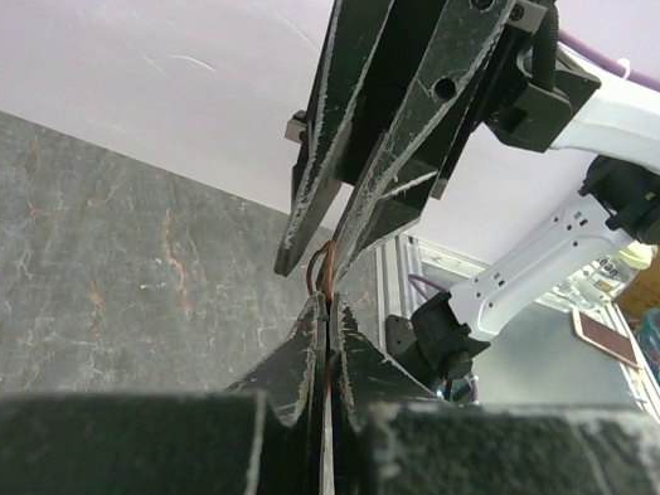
the surface at column 139, row 353 or the surface at column 614, row 192 in front:
The surface at column 614, row 192.
distance from camera to the surface at column 460, row 57:
165 mm.
more remote of the surface at column 649, row 176 and the surface at column 443, row 78:
The surface at column 649, row 176.
the surface at column 614, row 192 to the surface at column 277, row 102 straight line:
475 mm.
the surface at column 67, row 350 depth from viewpoint:
514 mm.
